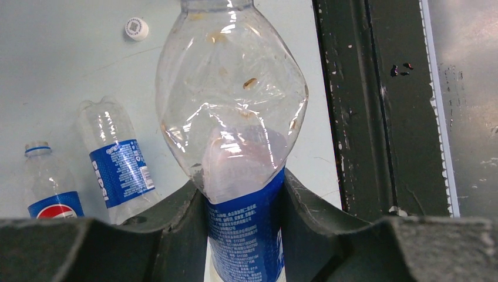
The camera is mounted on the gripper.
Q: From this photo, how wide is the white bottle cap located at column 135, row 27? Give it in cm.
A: Approximately 3.2 cm.
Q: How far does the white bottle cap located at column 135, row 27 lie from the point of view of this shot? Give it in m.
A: Approximately 0.358 m.
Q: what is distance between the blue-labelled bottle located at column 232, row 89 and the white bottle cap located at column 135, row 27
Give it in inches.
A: Approximately 13.6 in.
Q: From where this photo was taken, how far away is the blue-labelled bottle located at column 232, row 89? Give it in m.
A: Approximately 0.087 m.
